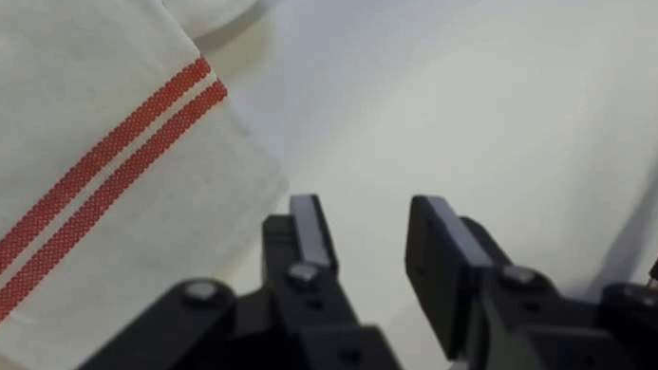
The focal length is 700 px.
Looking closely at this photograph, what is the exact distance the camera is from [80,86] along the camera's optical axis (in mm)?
265

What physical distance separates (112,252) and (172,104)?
2.74 inches

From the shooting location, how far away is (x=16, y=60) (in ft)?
0.819

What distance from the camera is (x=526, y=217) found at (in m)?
0.443

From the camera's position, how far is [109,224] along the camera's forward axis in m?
0.288

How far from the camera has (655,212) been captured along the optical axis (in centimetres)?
52.0

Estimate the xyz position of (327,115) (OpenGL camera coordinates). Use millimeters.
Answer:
(-2, 34, -340)

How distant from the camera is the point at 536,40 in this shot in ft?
1.325

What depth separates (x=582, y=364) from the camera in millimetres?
102

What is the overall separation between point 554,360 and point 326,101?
0.806 ft

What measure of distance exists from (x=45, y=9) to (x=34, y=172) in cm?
6.3

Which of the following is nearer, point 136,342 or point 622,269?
point 136,342

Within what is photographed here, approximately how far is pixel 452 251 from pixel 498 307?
0.021 meters

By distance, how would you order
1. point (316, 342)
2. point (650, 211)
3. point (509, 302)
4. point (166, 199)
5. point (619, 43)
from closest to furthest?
point (316, 342), point (509, 302), point (166, 199), point (619, 43), point (650, 211)

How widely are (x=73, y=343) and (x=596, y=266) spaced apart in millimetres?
354

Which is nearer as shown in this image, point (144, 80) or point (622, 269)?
point (144, 80)

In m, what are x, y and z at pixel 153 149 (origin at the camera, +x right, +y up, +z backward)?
(-0.075, 0.015, -0.288)

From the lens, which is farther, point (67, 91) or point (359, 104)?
point (359, 104)

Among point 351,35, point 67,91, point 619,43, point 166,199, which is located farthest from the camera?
point 619,43

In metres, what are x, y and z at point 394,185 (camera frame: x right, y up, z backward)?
(0.034, 0.000, -0.376)

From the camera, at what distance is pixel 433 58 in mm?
367

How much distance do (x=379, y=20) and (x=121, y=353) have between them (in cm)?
26.6

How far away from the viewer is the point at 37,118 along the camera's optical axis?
25.9cm
